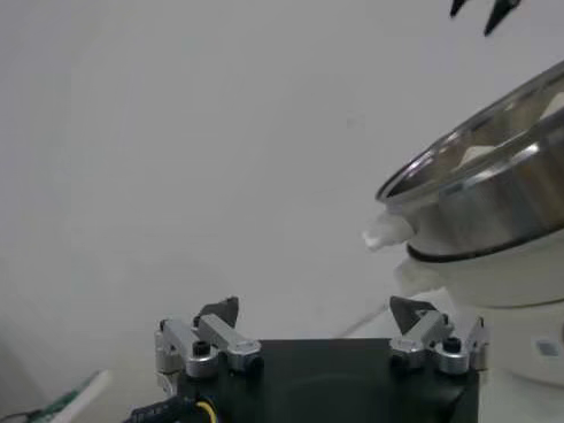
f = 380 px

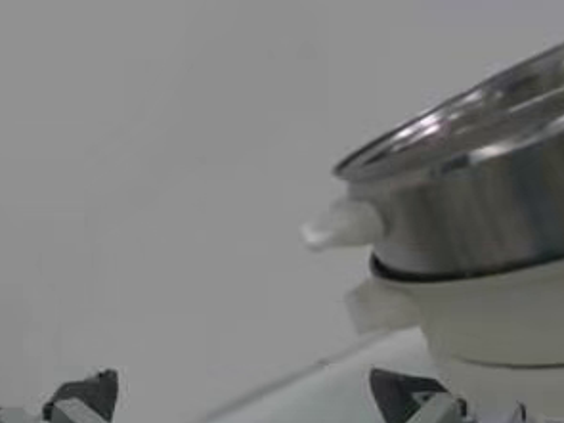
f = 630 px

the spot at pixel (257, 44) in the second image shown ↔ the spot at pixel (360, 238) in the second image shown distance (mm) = 371
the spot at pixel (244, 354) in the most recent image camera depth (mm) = 719
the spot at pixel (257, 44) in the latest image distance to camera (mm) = 691
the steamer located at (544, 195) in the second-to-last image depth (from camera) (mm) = 252
